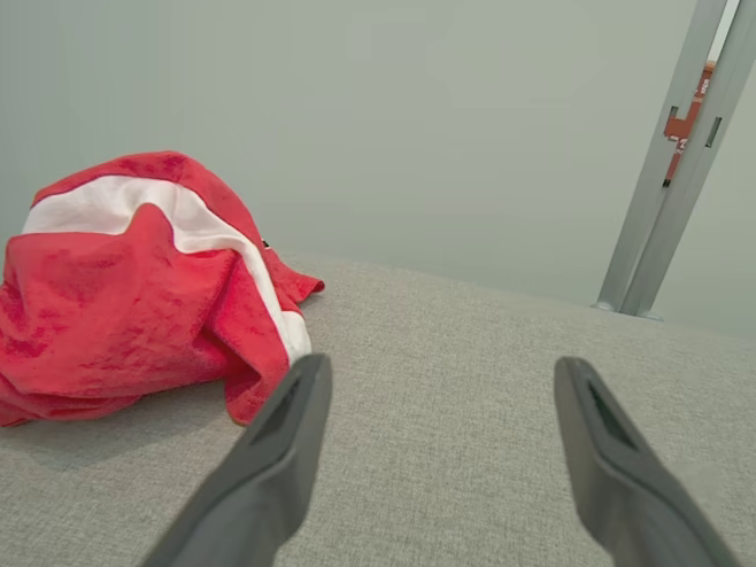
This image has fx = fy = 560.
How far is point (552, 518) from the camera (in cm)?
25.1
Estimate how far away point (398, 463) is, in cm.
26.7
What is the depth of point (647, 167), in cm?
68.8
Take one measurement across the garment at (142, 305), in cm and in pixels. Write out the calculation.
True size ≈ 15.6 cm
Endpoints: (26, 420), (244, 205)
Size in the image = √((244 − 26)² + (420 − 205)²) = 306 px
